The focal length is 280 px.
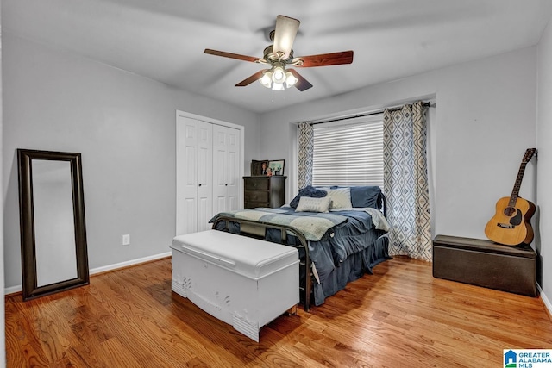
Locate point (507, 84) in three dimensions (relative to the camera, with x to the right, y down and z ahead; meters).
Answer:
(2.48, -1.07, 3.01)

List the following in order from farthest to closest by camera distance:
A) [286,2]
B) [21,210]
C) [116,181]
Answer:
1. [116,181]
2. [21,210]
3. [286,2]

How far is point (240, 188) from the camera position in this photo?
4953mm

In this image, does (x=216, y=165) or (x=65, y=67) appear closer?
(x=65, y=67)

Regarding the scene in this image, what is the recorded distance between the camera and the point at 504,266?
2.71 metres

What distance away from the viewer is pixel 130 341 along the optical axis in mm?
1934

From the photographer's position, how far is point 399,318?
2.22 metres

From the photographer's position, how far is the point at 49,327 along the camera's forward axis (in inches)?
82.3

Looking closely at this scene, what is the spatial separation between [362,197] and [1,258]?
12.3 feet

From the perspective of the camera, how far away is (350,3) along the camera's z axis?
87.7 inches

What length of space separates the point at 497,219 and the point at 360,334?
2019 mm

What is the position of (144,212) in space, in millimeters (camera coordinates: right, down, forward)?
(-1699, 368, 3635)

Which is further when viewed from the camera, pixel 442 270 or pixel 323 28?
pixel 442 270

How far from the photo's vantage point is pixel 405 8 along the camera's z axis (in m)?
2.29

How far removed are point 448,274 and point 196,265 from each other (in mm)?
2600

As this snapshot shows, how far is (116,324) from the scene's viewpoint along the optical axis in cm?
213

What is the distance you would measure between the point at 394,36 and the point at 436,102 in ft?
3.92

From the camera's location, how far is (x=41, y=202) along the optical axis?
2730mm

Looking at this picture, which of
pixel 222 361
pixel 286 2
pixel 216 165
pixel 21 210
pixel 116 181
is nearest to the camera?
pixel 222 361

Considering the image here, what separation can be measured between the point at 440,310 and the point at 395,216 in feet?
5.66

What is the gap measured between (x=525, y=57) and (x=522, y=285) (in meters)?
2.30

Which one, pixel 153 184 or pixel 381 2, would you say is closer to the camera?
pixel 381 2

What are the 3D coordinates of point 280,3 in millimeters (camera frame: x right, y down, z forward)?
(37, -1416, 2199)
